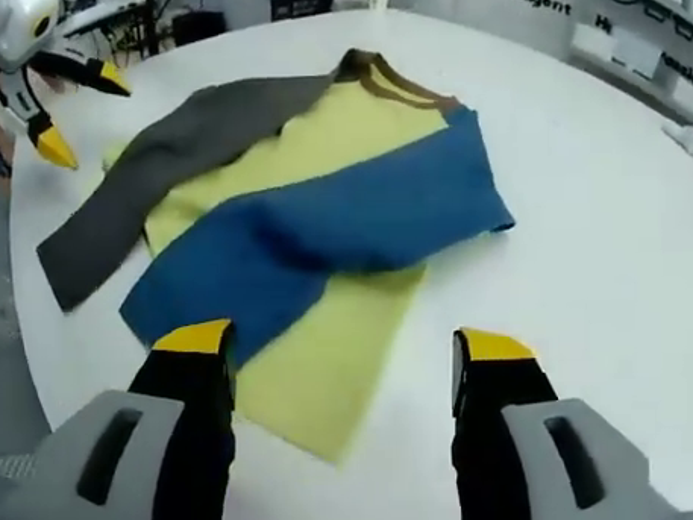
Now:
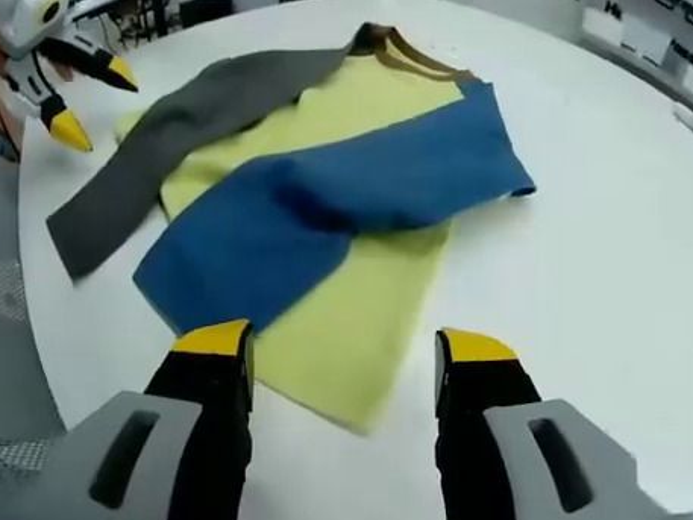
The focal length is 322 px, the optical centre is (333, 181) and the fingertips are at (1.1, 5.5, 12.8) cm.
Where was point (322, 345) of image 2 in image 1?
[298, 381]
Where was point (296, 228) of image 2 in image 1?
[274, 266]
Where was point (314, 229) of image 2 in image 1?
[292, 268]
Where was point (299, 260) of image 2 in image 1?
[277, 298]
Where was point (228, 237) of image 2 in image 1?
[210, 273]
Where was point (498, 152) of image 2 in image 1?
[478, 187]
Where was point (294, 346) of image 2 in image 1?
[272, 382]
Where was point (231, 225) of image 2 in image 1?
[212, 261]
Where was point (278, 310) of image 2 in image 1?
[255, 347]
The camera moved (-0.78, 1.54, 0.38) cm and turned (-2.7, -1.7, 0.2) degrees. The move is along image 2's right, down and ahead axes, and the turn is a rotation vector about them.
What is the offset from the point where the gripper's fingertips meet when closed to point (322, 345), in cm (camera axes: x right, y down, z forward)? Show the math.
Same point in image 1: (298, 381)
Lens distortion: too large to triangulate
Estimated depth ≈ 13.8 cm
Right of the camera ≈ -0.5 cm
Down from the camera ≈ 7.8 cm
Offset = (right, down, depth) − fingertips = (-0.5, 7.8, 13.8) − (1.1, 5.5, 12.8) = (-1.6, 2.3, 1.0) cm
Between the fingers? no
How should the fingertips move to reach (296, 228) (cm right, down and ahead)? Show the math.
Same point in image 1: (274, 266)
Lens distortion: too large to triangulate
Estimated depth ≈ 18.3 cm
Right of the camera = (x − centre x) × depth ÷ focal length = (296 − 333) × 18.3 ÷ 322 = -2.1 cm
Down from the camera = (y − centre y) × depth ÷ focal length = (228 − 181) × 18.3 ÷ 322 = 2.7 cm
Offset = (right, down, depth) − fingertips = (-2.1, 2.7, 18.3) − (1.1, 5.5, 12.8) = (-3.2, -2.8, 5.5) cm
Between the fingers? no
